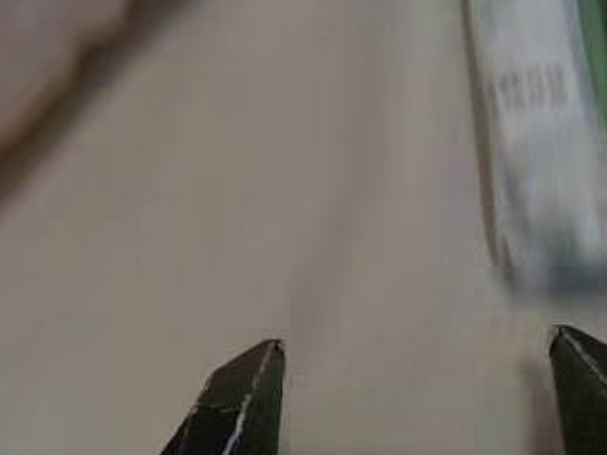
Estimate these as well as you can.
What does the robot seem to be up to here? Possibly reaching for something on a surface
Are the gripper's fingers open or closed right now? The gripper is open, with a wide gap between its two fingers.
Given the spot at (231, 20) and the spot at (498, 2), return the one farther from the camera. The spot at (231, 20) is more distant.
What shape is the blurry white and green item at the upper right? It looks long and roughly rectangular, with a straight bottom end.
Is the spot at (573, 102) at a shallower depth than the spot at (412, 431)? no
